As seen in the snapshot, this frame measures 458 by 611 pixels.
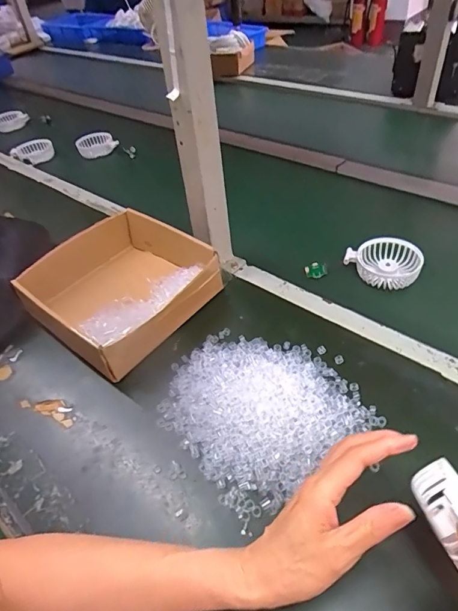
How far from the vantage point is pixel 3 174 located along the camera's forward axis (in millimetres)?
982

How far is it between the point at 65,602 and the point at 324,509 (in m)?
0.199

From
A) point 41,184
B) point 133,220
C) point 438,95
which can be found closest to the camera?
point 133,220

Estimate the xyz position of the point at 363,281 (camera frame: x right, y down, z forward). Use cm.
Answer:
(19.7, -3.5, 61.0)

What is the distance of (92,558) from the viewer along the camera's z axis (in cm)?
31.9

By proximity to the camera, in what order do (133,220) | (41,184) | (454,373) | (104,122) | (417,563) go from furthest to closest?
(104,122) → (41,184) → (133,220) → (454,373) → (417,563)

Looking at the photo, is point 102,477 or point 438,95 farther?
point 438,95

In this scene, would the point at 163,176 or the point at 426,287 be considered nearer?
the point at 426,287

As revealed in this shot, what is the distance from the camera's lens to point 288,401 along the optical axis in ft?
1.388

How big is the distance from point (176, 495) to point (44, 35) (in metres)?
2.392

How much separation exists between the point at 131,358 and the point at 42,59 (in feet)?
5.907

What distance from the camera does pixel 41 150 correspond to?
1.035 m

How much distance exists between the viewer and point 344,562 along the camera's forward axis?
278 millimetres

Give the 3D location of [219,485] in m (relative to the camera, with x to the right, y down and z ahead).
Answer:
(-0.009, 0.171, 0.399)

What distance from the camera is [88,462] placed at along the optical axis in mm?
434

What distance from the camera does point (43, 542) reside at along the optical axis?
0.334m

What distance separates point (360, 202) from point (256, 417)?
50.8 centimetres

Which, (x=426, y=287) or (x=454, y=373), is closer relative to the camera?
(x=454, y=373)

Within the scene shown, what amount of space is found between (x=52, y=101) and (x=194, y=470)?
1.399 metres

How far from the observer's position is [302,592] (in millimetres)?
284

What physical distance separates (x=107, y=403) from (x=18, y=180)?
2.329ft

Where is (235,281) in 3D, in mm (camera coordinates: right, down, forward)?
(10, -34, 586)

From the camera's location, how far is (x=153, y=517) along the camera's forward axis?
0.391 m
